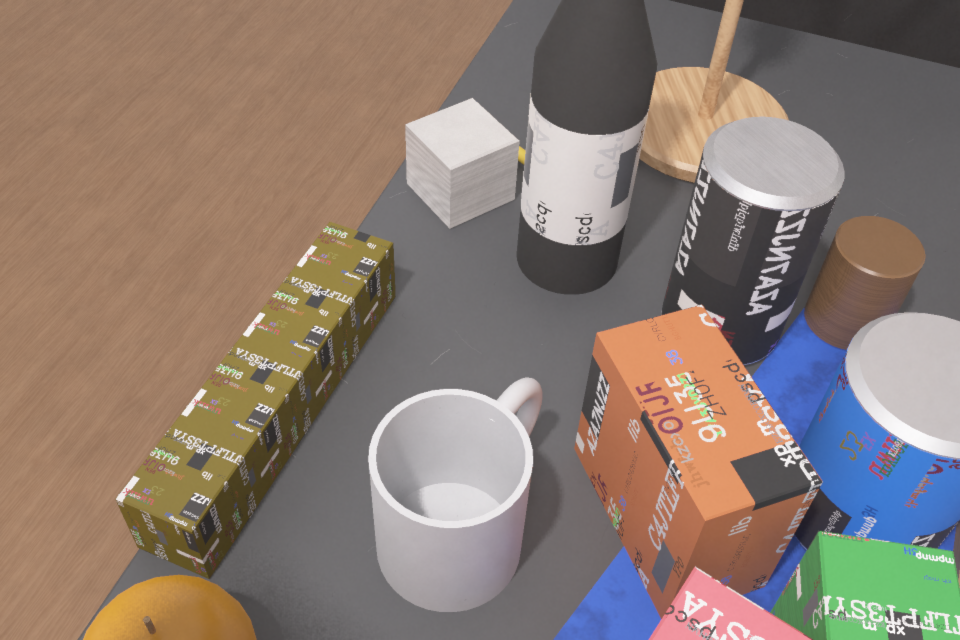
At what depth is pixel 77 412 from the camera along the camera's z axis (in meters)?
1.39

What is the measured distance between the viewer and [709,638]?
23.1cm

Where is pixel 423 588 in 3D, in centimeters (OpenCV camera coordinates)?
(-2.4, 11.6, 43.0)

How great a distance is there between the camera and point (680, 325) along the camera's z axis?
437 millimetres

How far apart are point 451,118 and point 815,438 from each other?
285 millimetres

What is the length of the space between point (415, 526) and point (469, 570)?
4.0 cm

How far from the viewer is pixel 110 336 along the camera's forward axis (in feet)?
4.87

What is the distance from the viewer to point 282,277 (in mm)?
1575

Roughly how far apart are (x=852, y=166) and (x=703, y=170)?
23.2 centimetres

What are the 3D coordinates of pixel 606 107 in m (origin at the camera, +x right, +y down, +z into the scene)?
(0.060, -0.101, 0.473)

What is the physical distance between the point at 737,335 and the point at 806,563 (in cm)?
23.9

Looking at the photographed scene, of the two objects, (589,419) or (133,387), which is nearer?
(589,419)

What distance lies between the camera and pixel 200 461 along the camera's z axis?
43.8 centimetres

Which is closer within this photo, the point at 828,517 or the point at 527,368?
the point at 828,517

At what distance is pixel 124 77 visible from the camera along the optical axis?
6.229 feet

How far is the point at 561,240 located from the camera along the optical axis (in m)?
0.54

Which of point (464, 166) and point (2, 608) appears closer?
point (464, 166)

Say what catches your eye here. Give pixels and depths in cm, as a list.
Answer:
- box (689, 456): 39.2 cm
- mug (453, 480): 48.1 cm
